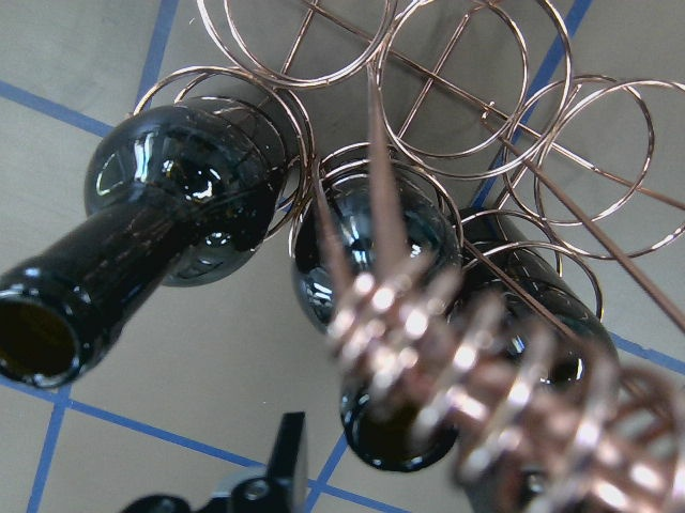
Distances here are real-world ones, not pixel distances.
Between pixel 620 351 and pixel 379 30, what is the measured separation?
31.2 centimetres

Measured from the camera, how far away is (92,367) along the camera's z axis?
11.7 cm

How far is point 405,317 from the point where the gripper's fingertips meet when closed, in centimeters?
4.5

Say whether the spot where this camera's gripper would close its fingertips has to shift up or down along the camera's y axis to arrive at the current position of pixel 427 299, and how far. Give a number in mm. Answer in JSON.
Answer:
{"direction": "up", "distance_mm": 44}

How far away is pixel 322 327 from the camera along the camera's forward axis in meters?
0.211

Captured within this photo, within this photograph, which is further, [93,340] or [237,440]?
[237,440]

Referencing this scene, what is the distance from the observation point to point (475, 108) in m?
0.333

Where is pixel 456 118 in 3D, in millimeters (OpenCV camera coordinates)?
(73, -92, 336)

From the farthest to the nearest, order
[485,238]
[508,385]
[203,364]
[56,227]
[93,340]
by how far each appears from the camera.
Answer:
[203,364] → [56,227] → [485,238] → [508,385] → [93,340]

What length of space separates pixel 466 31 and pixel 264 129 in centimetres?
15.2

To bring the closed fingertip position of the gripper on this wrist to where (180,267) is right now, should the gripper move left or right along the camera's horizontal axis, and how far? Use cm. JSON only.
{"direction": "left", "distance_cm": 6.8}

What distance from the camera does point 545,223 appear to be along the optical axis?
1.158ft

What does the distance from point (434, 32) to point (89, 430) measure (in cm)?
43.1

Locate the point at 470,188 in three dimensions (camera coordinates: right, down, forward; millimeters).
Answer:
(86, -46, 352)

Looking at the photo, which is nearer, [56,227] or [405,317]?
[405,317]

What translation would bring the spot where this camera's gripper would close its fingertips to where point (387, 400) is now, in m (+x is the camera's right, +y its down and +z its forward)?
(-0.002, -0.026, -0.045)

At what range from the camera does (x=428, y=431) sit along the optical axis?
4.51 inches

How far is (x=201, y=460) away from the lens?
1.473ft

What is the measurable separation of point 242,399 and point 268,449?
0.058 metres

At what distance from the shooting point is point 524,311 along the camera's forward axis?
0.219 metres

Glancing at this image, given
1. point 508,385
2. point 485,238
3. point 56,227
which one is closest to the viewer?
point 508,385

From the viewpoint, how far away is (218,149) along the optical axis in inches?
7.01

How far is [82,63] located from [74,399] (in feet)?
0.914

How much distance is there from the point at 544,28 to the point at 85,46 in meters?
0.298

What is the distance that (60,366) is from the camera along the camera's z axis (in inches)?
4.45

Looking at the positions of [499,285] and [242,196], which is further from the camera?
[499,285]

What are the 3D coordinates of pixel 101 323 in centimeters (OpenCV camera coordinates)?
(-5.7, 1.6, 11.4)
